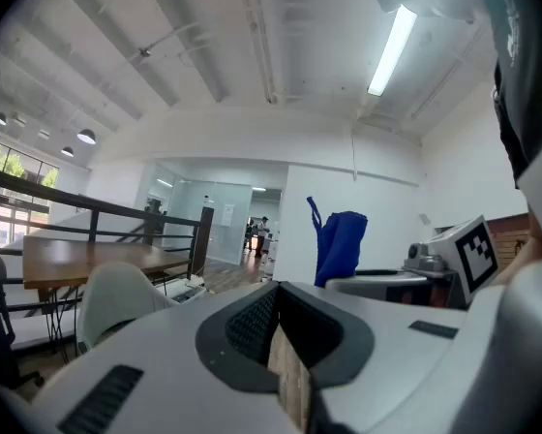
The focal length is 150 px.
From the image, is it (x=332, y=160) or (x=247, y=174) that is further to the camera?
(x=247, y=174)

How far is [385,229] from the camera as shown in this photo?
1.824m

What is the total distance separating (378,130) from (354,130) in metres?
0.489

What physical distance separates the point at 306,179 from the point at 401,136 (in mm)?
2036

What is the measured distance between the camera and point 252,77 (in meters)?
1.918

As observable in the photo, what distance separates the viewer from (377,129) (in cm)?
194.5

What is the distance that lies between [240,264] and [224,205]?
5.806ft

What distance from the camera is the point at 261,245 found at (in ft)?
15.439

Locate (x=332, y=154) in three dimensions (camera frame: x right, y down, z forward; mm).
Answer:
(923, -938, 1985)

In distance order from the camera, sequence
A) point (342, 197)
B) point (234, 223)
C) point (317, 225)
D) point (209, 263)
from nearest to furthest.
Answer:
point (317, 225) < point (342, 197) < point (209, 263) < point (234, 223)

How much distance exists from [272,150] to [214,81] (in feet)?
6.174

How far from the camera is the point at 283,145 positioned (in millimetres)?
2127

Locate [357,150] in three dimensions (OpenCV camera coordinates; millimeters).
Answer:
(1349, -1030, 1945)

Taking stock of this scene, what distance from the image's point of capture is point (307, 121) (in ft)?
7.052

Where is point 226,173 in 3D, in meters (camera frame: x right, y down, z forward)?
(-1.340, -1.302, 4.225)

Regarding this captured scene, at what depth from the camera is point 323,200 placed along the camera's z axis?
198.4 centimetres

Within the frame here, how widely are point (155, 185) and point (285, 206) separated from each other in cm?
377.8

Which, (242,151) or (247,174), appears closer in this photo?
(242,151)

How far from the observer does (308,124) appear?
7.010 feet

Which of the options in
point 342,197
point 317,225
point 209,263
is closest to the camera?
point 317,225

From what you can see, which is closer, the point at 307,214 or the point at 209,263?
the point at 307,214

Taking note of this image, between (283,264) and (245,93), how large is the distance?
3160 millimetres

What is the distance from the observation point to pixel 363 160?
191.3 cm
